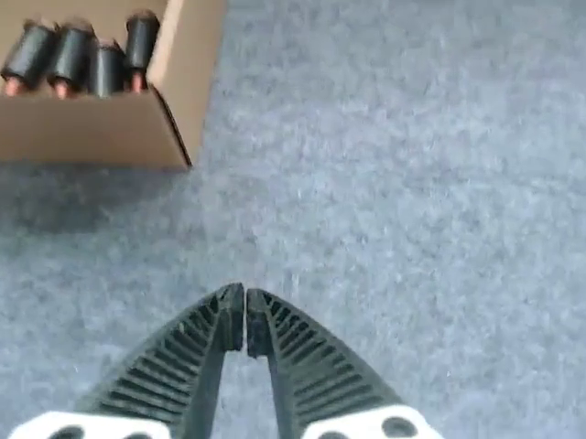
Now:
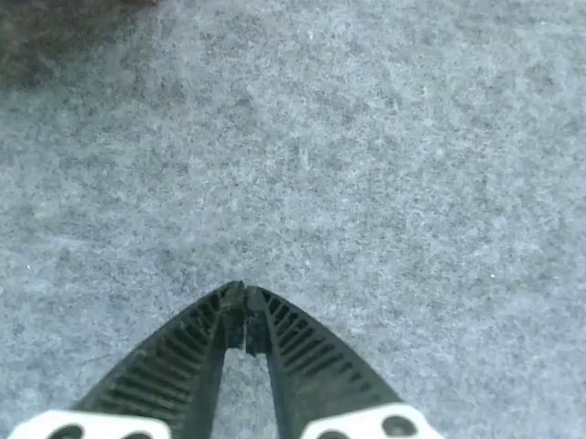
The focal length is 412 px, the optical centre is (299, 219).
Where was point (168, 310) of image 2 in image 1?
hidden
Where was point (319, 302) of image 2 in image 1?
hidden
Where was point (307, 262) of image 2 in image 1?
hidden
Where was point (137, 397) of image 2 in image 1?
on the gripper
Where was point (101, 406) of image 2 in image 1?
on the gripper
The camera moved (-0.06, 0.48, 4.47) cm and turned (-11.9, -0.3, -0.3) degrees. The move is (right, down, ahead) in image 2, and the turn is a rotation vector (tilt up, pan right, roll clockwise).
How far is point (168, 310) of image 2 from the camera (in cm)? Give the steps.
Same point in image 1: hidden, so can't triangulate
Depth by eye ≈ 13.7 cm
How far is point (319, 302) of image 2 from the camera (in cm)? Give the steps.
Same point in image 1: hidden, so can't triangulate
Depth by eye ≈ 13.8 cm
